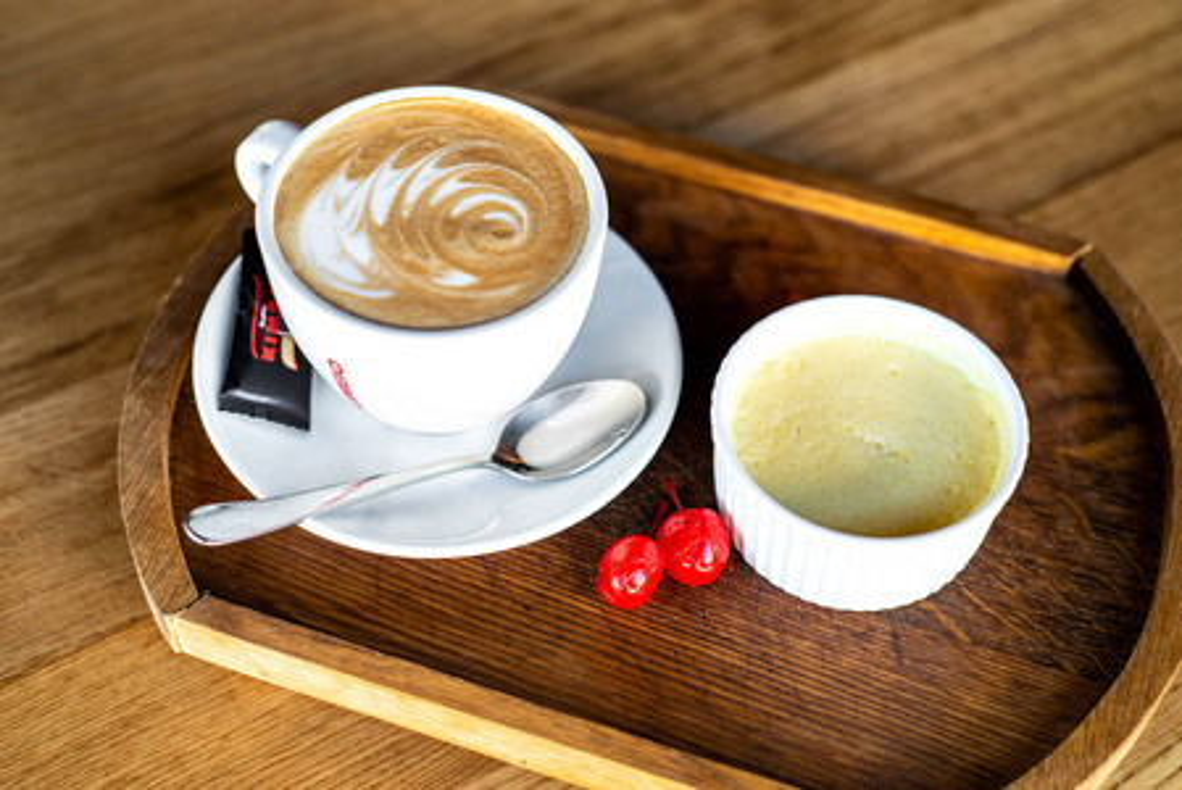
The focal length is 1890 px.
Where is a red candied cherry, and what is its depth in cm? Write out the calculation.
Location: (693, 543)
Edges: (669, 480), (706, 583)
Span in pixels = √((706 - 669)² + (583 - 480)²) = 109 px
Actual span ≈ 3.1 cm
Distance = focal length · actual span / span in pixels = 1890 · 3.1 / 109 = 53.8 cm
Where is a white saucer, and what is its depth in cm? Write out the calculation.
Location: (462, 496)
Edges: (230, 470), (677, 396)
Span in pixels = √((677 - 230)² + (470 - 396)²) = 453 px
Actual span ≈ 13.3 cm
Distance = focal length · actual span / span in pixels = 1890 · 13.3 / 453 = 55.5 cm
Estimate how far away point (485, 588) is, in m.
0.543
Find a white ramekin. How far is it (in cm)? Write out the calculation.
Location: (833, 549)
Edges: (838, 606), (877, 298)
Span in pixels = √((877 - 838)² + (606 - 298)²) = 310 px
Actual span ≈ 8.6 cm
Distance = focal length · actual span / span in pixels = 1890 · 8.6 / 310 = 52.4 cm
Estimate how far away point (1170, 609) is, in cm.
53.6
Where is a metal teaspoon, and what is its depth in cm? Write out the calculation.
Location: (517, 454)
Edges: (190, 533), (643, 406)
Span in pixels = √((643 - 190)² + (533 - 406)²) = 470 px
Actual span ≈ 13.9 cm
Distance = focal length · actual span / span in pixels = 1890 · 13.9 / 470 = 55.9 cm
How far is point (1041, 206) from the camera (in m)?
0.690
